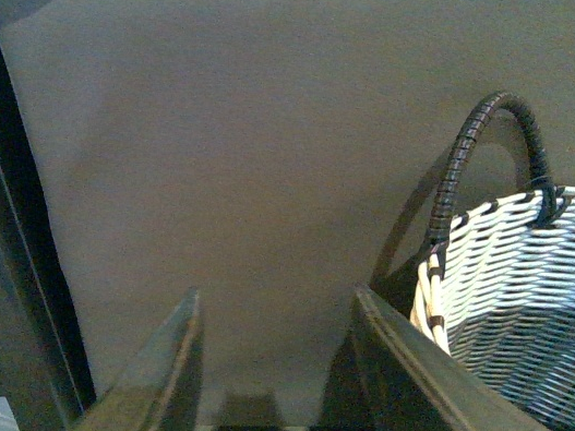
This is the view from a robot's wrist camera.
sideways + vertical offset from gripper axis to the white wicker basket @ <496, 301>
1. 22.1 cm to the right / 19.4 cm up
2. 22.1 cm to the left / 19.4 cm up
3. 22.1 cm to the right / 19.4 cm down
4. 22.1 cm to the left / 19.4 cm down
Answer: 3
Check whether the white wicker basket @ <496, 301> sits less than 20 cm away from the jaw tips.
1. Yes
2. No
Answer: 2
